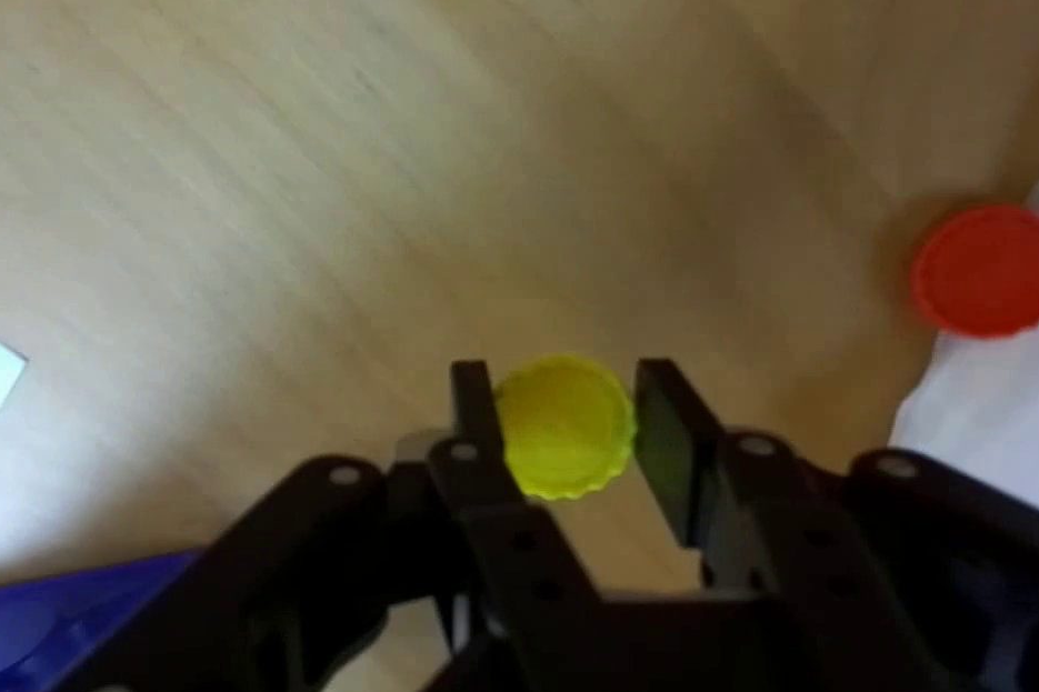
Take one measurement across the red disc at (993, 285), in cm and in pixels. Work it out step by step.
Physical size ≈ 3.1 cm
Endpoints: (993, 204), (993, 339)
Apparent size = 339 - 204 = 135 px
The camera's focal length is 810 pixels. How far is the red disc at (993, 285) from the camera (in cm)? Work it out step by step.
Depth = focal length × physical size / apparent size = 810 × 3.1 / 135 = 18.6 cm
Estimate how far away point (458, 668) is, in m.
0.087
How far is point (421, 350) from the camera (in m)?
0.211
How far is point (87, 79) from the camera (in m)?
0.193
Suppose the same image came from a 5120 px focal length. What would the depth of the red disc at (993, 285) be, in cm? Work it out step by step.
Depth = focal length × physical size / apparent size = 5120 × 3.1 / 135 = 117.6 cm
